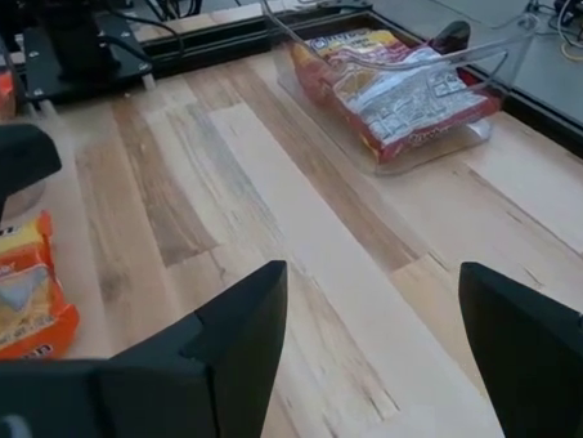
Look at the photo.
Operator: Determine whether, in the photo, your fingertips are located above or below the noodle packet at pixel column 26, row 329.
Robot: In the photo, the fingertips are above the noodle packet at pixel column 26, row 329.
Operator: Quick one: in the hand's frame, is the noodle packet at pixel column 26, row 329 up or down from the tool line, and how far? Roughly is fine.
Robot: It's 9 cm down.
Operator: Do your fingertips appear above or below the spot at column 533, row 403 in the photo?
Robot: The fingertips appear above the spot at column 533, row 403 in the photo.
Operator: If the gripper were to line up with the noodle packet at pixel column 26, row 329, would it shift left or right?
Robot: The answer is left.
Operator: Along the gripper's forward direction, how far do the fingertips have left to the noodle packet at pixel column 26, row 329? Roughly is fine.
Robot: Close to 10 cm.
